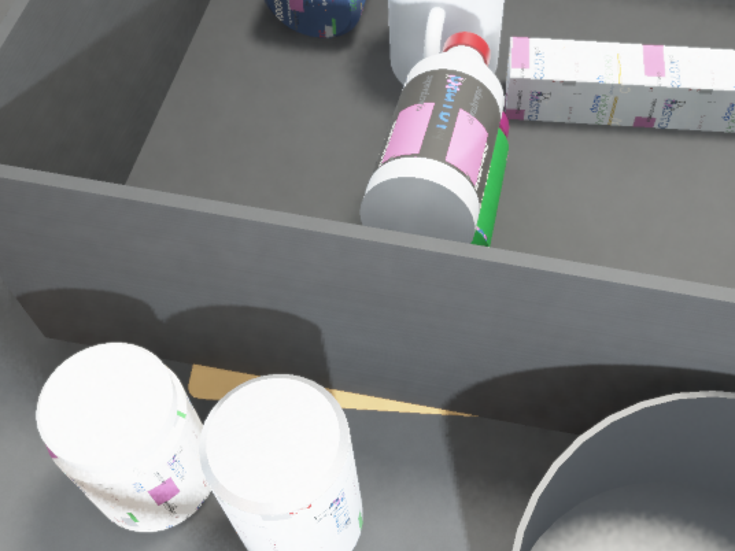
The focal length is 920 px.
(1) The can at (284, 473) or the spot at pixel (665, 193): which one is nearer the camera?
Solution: can at (284, 473)
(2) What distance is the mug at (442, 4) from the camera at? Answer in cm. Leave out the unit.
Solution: 59.2
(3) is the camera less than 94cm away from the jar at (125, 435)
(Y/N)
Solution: Y
